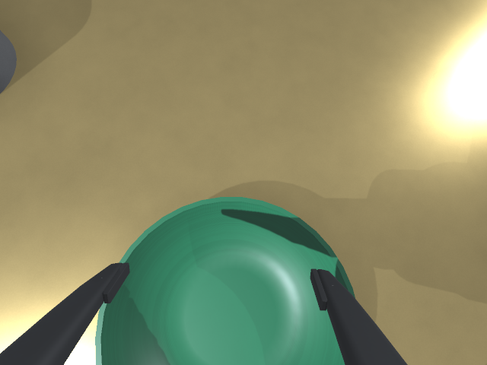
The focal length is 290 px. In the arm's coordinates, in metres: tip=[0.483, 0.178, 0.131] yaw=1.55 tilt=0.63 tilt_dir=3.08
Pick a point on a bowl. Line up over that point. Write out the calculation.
Bowl: at (222, 290)
Where the gripper would land, going straight down: (225, 271)
Offset right in the picture ≈ -0.001 m
Offset up in the picture ≈ -0.013 m
Picture right, in the arm's axes = (cos(yaw), sin(yaw)) = (cos(1.55), sin(1.55)) = (0.021, 1.000)
Picture up, in the arm's axes = (-sin(yaw), cos(yaw)) = (-1.000, 0.021)
Move = offset right × picture right + offset up × picture up = -0.001 × (0.021, 1.000) + (-0.013) × (-1.000, 0.021) = (0.013, -0.001) m
New position = tip + move = (0.483, 0.178) + (0.013, -0.001) = (0.496, 0.177) m
Distance to move = √(0.013² + (-0.001)²) = 0.013 m
Lined up to begin with (within 0.02 m)? 0.013 < 0.02, so yes
